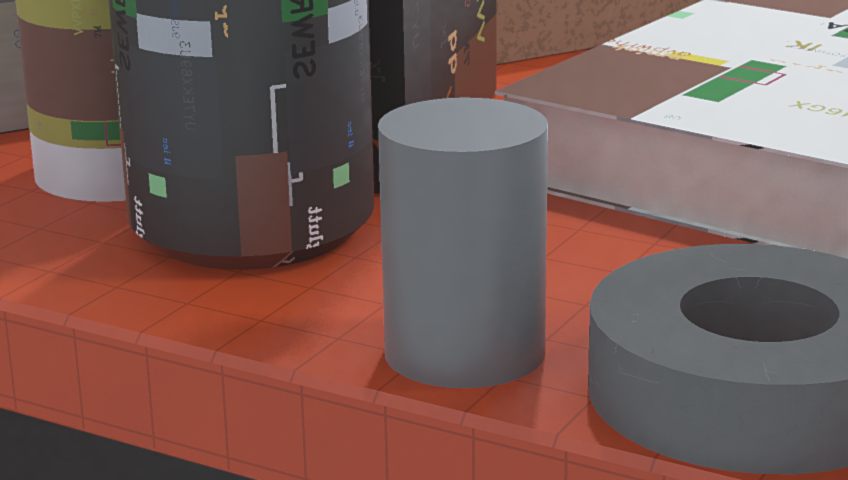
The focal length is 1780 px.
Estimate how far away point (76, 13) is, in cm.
45.8
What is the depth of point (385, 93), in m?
0.467
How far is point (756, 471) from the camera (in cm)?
33.7
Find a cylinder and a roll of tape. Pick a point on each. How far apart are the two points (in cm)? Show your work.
Cylinder: at (464, 240), depth ≈ 35.9 cm
Roll of tape: at (722, 379), depth ≈ 33.2 cm
Gap in the image plane ≈ 5.4 cm
Depth gap = 35.9 − 33.2 = 2.7 cm
Straight-line distance = √(gap in the image plane² + depth gap²) = √(5.4² + 2.7²) = 6.0 cm
